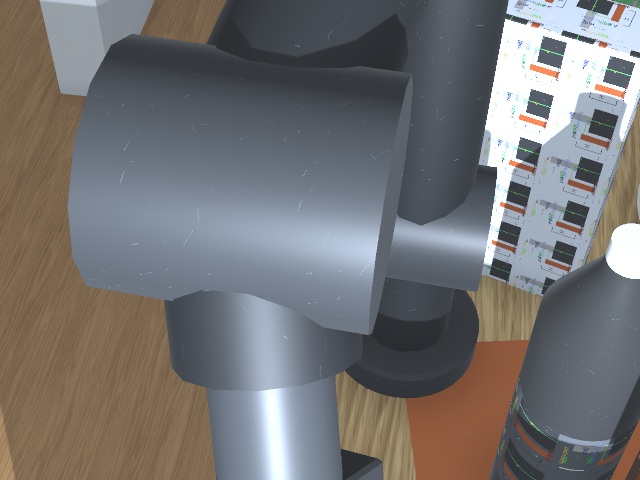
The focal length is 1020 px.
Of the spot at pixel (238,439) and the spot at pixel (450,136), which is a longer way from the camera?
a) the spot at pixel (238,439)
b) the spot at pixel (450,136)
b

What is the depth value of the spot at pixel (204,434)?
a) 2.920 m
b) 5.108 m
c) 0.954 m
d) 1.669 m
d

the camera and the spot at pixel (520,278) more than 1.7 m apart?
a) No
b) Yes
a

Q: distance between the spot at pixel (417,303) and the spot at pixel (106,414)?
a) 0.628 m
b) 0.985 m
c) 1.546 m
b

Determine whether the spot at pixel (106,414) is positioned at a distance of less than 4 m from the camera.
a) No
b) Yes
b

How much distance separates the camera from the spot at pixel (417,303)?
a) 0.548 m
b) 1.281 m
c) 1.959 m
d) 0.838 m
d

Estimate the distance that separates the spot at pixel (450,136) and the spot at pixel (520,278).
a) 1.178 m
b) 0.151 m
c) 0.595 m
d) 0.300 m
d

